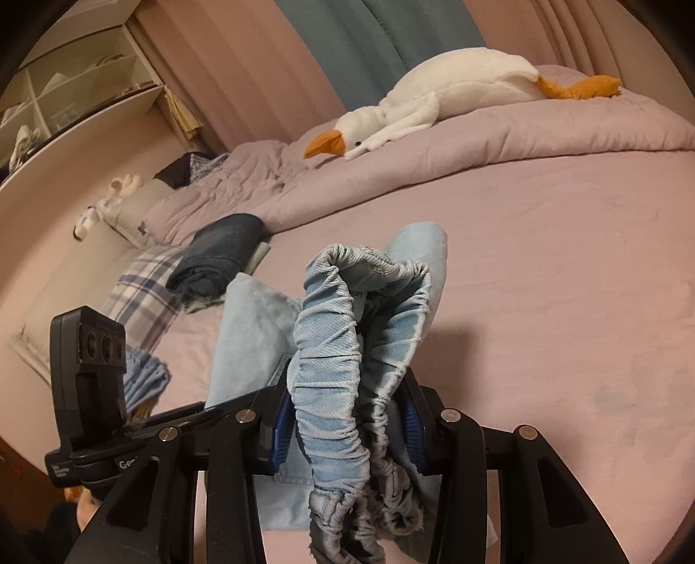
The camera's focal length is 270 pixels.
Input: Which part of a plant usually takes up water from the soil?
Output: The roots
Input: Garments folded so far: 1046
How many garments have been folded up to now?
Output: 1046 garments
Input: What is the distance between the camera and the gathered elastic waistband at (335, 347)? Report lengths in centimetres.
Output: 8.0 centimeters
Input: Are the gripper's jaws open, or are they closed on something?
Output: Closed on a denim garment
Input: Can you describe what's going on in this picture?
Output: A black gripper holds a light blue denim garment by its elastic waistband above a pink bed, with folded clothes to the left and a white plush bird lying at the back.
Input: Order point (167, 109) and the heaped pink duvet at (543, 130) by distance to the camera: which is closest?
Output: The heaped pink duvet at (543, 130)
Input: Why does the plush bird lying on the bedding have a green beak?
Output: Its beak is orange, not green.
